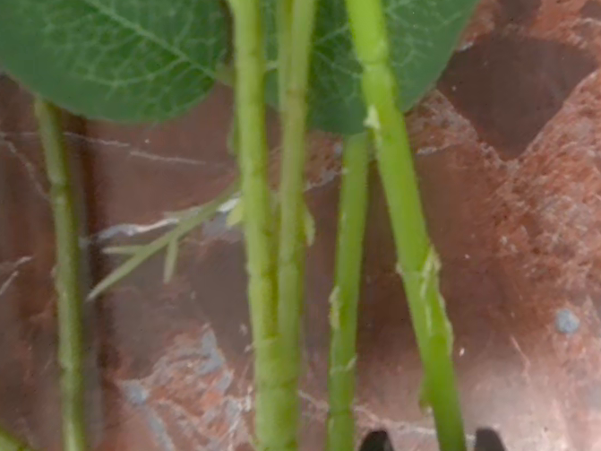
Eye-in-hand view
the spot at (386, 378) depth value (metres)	0.13
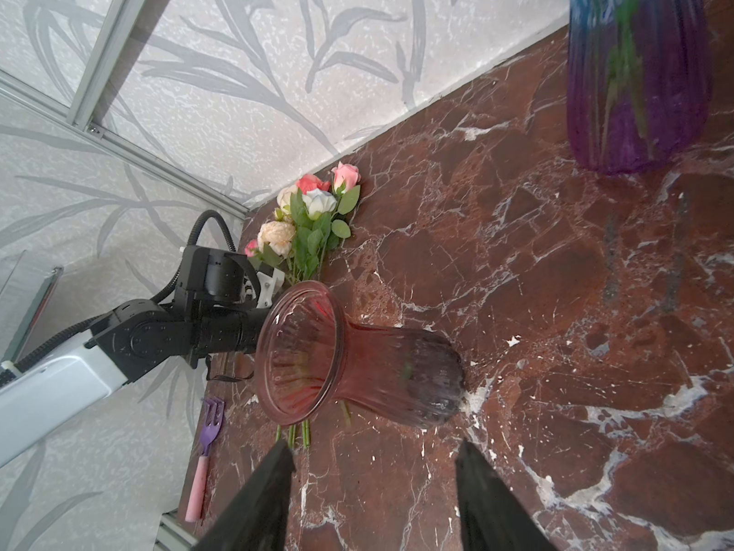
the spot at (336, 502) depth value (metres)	0.42
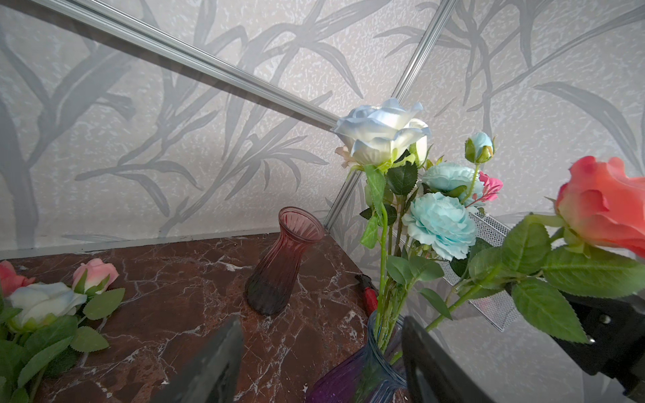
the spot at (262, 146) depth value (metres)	0.60
